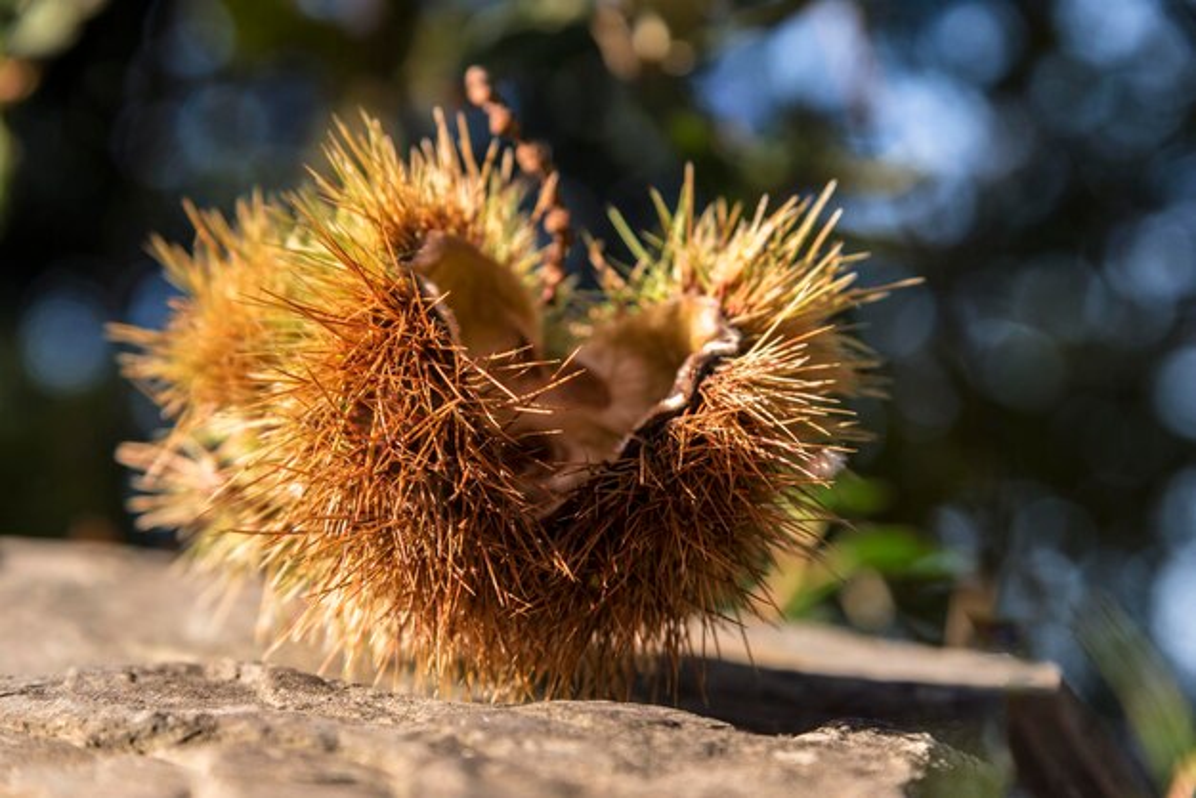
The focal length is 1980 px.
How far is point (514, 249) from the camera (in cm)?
23.9
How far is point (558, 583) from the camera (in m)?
0.207
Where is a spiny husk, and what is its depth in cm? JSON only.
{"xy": [490, 432], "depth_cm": 20.7}
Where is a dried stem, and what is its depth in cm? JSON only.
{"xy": [533, 168], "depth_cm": 22.3}
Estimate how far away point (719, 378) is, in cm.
21.0
